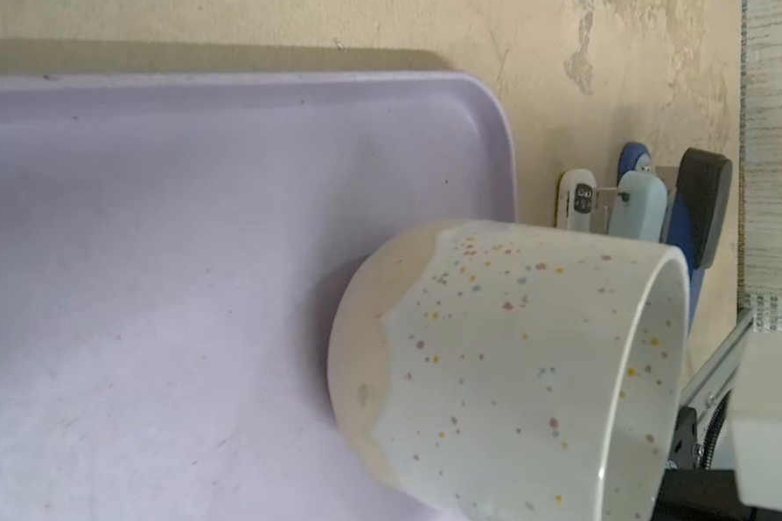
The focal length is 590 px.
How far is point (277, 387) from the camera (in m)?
0.188
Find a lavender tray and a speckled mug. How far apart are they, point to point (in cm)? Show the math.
Lavender tray: pixel (15, 304), depth ≈ 13.4 cm
Speckled mug: pixel (496, 396), depth ≈ 15.4 cm
Difference in the image plane ≈ 11.3 cm
Depth difference = 15.4 - 13.4 = 2.0 cm
Straight-line distance = sqrt(difference in the image plane^2 + depth difference^2) = sqrt(11.3^2 + 2.0^2) = 11.5 cm
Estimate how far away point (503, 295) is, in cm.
16.2
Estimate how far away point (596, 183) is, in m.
0.352
